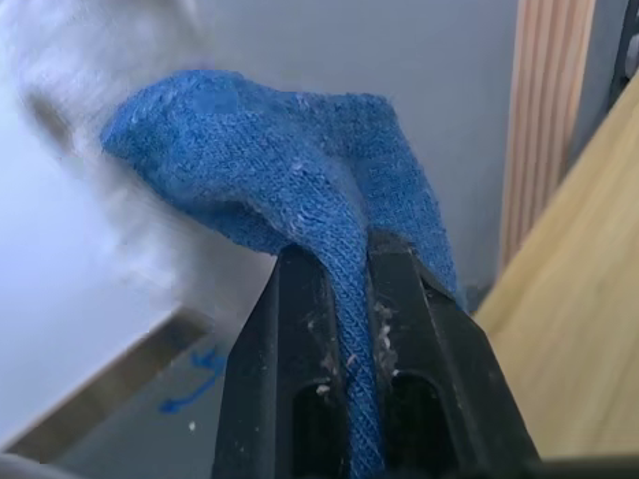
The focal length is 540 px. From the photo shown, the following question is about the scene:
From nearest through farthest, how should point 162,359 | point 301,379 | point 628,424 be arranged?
point 301,379 < point 628,424 < point 162,359

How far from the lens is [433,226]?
0.412 feet

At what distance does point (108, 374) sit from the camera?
3.205 ft

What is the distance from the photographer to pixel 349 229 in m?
0.084

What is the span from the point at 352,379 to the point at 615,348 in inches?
8.09

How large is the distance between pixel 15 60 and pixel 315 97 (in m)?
0.088

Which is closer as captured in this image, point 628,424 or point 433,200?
point 433,200

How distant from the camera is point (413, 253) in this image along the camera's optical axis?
0.082 m

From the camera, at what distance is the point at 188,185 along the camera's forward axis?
0.320ft

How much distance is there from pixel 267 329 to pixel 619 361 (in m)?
0.208

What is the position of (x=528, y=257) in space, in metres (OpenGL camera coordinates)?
(0.106, -0.009, -0.278)

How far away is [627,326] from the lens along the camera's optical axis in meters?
0.241

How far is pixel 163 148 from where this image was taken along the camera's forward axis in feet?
0.325

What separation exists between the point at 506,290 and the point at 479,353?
0.205 metres

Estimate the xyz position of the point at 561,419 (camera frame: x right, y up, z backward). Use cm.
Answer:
(9.3, -6.9, -21.1)

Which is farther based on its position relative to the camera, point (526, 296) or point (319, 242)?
point (526, 296)

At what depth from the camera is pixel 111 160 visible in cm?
10.9

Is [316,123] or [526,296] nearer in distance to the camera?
[316,123]

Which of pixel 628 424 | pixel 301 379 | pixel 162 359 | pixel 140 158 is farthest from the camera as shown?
pixel 162 359

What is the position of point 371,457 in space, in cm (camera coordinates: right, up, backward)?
(0.6, -2.6, -6.5)

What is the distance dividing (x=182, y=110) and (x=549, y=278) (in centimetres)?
22.1

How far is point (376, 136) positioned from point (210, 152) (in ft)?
0.162

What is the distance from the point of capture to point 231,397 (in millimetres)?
65
